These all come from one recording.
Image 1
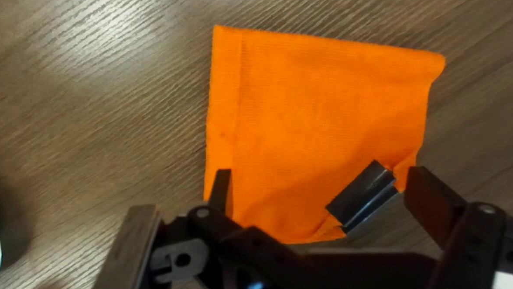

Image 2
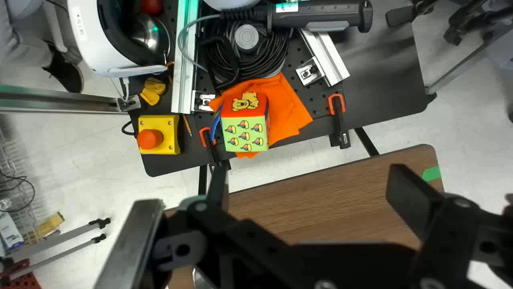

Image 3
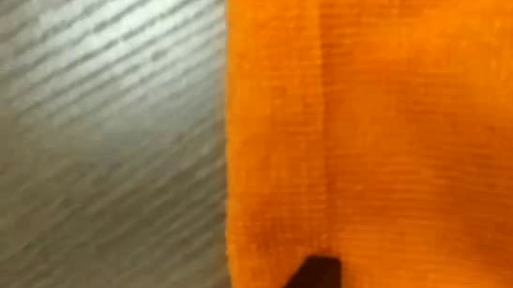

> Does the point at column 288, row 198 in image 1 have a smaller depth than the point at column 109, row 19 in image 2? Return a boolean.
true
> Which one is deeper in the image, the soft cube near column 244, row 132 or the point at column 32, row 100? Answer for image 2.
soft cube near column 244, row 132
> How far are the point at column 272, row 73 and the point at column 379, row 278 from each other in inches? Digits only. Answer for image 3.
2.0
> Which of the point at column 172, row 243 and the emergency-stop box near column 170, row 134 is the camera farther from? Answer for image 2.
emergency-stop box near column 170, row 134
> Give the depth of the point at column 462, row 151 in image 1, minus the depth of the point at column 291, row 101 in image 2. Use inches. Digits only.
-13.1
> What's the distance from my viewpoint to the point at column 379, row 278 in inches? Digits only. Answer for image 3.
6.0
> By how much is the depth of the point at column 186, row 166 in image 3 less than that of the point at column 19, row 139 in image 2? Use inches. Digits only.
51.1
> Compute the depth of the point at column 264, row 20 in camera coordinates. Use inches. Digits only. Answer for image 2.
20.8
